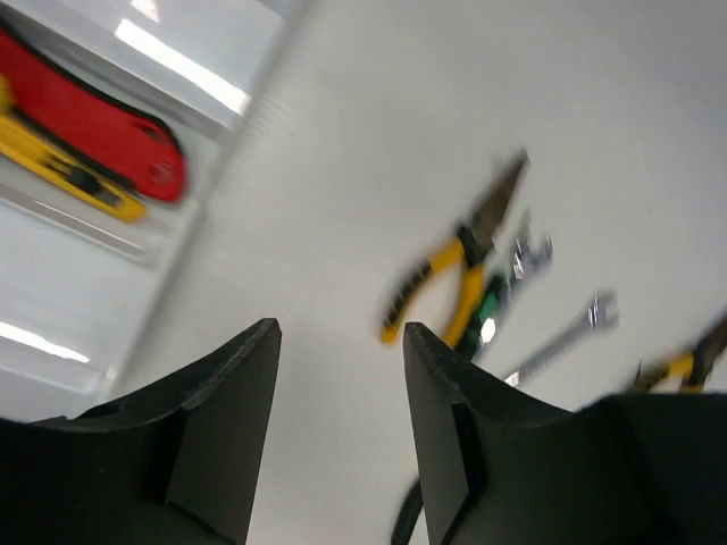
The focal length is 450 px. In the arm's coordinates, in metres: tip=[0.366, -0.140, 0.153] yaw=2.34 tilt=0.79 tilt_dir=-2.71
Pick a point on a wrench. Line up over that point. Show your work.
Wrench: pixel (528, 252)
Going straight down, the gripper lands at: (283, 276)
Gap right in the image ≈ 0.176 m
Gap up in the image ≈ 0.012 m
Image right, in the arm's axes = (cos(yaw), sin(yaw)) = (cos(2.34), sin(2.34)) = (-0.696, 0.718)
Image up, in the arm's axes = (-sin(yaw), cos(yaw)) = (-0.718, -0.696)
Move = gap right · image right + gap up · image up = 0.176 · (-0.696, 0.718) + 0.012 · (-0.718, -0.696) = (-0.131, 0.118) m
New position = tip + move = (0.366, -0.140) + (-0.131, 0.118) = (0.235, -0.022) m
Length of the move = √((-0.131)² + 0.118²) = 0.176 m
Lined up before the move (within 0.02 m)? 0.176 ≥ 0.02, so no
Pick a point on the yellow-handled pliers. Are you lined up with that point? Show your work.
Yellow-handled pliers: pixel (469, 294)
Going straight down, the gripper lands at: (283, 276)
Gap right in the image ≈ 0.121 m
Gap up in the image ≈ -0.014 m
Image right, in the arm's axes = (cos(yaw), sin(yaw)) = (cos(2.34), sin(2.34)) = (-0.696, 0.718)
Image up, in the arm's axes = (-sin(yaw), cos(yaw)) = (-0.718, -0.696)
Move = gap right · image right + gap up · image up = 0.121 · (-0.696, 0.718) + (-0.014) · (-0.718, -0.696) = (-0.074, 0.097) m
New position = tip + move = (0.366, -0.140) + (-0.074, 0.097) = (0.292, -0.043) m
Length of the move = √((-0.074)² + 0.097²) = 0.122 m
Lined up (within 0.02 m)? 0.122 ≥ 0.02, so no
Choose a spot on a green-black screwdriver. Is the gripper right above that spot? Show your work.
Green-black screwdriver: pixel (492, 305)
Going straight down, the gripper lands at: (283, 276)
Gap right in the image ≈ 0.145 m
Gap up in the image ≈ -0.025 m
Image right, in the arm's axes = (cos(yaw), sin(yaw)) = (cos(2.34), sin(2.34)) = (-0.696, 0.718)
Image up, in the arm's axes = (-sin(yaw), cos(yaw)) = (-0.718, -0.696)
Move = gap right · image right + gap up · image up = 0.145 · (-0.696, 0.718) + (-0.025) · (-0.718, -0.696) = (-0.083, 0.122) m
New position = tip + move = (0.366, -0.140) + (-0.083, 0.122) = (0.283, -0.018) m
Length of the move = √((-0.083)² + 0.122²) = 0.148 m
Lined up (within 0.02 m)? 0.148 ≥ 0.02, so no
